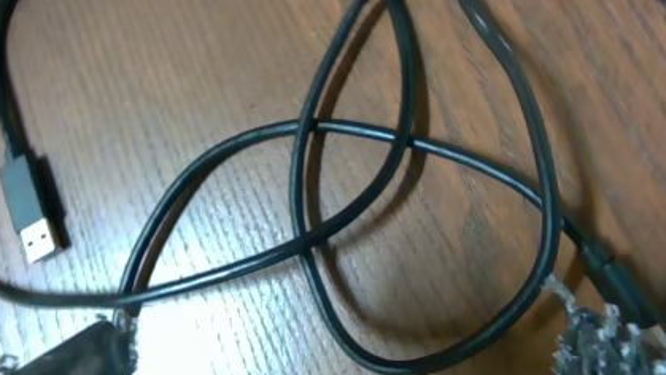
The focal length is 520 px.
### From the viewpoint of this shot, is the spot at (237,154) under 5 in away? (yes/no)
No

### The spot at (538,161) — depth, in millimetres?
155 mm

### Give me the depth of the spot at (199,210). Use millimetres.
182 mm

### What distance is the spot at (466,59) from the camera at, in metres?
0.171 m

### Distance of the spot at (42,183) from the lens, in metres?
0.197 m

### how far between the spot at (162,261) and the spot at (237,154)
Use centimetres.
4.6 cm

